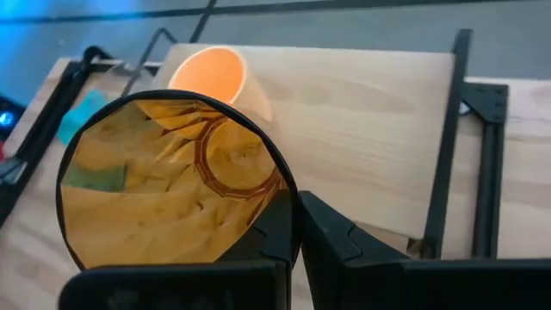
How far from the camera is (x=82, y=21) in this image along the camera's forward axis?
8.807ft

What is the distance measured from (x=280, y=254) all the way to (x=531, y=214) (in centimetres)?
41.8

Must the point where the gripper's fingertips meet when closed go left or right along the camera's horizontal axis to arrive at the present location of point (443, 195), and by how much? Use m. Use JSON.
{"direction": "right", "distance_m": 0.123}

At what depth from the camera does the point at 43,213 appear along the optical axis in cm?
61.7

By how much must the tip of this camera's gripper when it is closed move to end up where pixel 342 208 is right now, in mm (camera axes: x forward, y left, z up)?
(160, -55, -32)

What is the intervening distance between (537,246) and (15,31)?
4429mm

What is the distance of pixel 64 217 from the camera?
12.1 centimetres

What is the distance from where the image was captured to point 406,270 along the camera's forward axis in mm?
40

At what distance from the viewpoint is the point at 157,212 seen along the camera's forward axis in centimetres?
13.3

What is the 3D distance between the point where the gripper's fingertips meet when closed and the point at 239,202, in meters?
0.04

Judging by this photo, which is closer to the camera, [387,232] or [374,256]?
[374,256]

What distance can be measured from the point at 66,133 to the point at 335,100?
687 mm

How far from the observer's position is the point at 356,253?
0.204 ft

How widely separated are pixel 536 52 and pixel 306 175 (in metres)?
1.54

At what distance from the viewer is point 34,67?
263.4 centimetres

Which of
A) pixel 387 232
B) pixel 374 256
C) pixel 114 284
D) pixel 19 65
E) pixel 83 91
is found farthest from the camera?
pixel 19 65

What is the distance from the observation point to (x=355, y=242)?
0.221 feet

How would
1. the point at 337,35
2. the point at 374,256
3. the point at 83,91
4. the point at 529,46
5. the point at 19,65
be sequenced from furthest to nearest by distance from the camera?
1. the point at 19,65
2. the point at 337,35
3. the point at 529,46
4. the point at 83,91
5. the point at 374,256

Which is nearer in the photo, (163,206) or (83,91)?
(163,206)

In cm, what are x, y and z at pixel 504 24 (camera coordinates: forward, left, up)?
(132.9, -110.4, 62.7)

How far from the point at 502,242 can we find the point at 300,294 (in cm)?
26.0

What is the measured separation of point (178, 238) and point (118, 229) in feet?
0.09

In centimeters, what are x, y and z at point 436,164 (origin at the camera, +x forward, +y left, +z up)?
(22.9, -13.4, -0.7)

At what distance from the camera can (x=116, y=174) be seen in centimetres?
13.1

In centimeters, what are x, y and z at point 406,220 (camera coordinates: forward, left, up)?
(24.7, -11.7, -5.7)

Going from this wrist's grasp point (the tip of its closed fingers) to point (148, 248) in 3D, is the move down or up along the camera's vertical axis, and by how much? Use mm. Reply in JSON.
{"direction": "down", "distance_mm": 23}

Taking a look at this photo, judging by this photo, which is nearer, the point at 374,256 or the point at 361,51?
the point at 374,256
